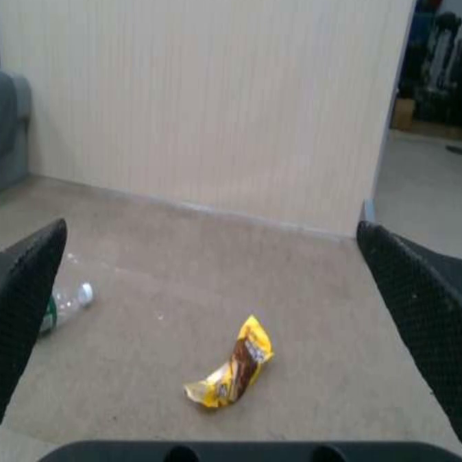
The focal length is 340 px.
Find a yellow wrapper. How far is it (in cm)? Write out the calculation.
Location: (233, 373)
Edge pixels: (200, 405), (266, 334)
Span in the image = √((266 − 200)² + (405 − 334)²) = 97 px
Real span ≈ 16.6 cm
Distance = focal length × real span / span in the image = 340 × 16.6 / 97 = 58.2 cm
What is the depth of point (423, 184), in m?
1.943
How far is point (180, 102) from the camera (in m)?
1.182
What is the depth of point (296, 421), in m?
0.546
